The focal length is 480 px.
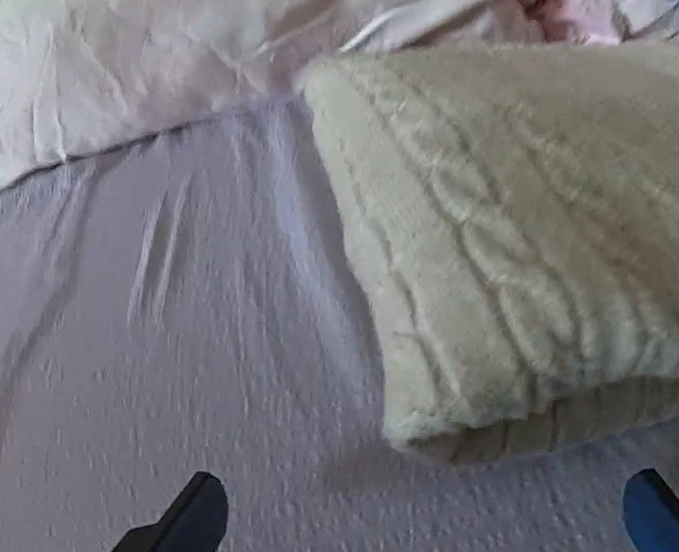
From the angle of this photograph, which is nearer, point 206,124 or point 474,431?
point 474,431

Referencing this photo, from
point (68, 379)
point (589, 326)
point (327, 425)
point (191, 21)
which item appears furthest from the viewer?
point (191, 21)

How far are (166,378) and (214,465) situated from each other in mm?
38

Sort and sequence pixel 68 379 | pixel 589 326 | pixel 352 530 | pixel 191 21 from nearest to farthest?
1. pixel 589 326
2. pixel 352 530
3. pixel 68 379
4. pixel 191 21

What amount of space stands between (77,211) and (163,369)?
141mm

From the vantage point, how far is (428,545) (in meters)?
0.10

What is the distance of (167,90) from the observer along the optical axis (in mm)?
270

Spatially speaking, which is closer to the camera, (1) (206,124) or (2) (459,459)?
(2) (459,459)

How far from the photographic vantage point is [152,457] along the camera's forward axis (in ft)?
0.42

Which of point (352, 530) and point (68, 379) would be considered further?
point (68, 379)

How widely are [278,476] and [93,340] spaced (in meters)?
0.10

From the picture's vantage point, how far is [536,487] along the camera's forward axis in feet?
0.34

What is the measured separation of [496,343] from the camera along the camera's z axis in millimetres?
81

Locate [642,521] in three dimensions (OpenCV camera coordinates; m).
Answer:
(0.064, 0.052, 0.078)

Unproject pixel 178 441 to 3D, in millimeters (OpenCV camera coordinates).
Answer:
(-49, 47, 131)

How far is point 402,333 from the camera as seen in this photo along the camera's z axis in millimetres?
91

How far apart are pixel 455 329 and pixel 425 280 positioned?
0.042 ft

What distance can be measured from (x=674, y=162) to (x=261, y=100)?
0.795 ft

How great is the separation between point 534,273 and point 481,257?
11 mm

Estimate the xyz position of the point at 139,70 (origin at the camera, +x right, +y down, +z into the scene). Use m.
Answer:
(-0.125, -0.126, 0.257)

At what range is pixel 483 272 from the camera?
0.293 ft

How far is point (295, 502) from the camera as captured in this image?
11.3 centimetres

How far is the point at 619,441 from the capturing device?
4.26 inches
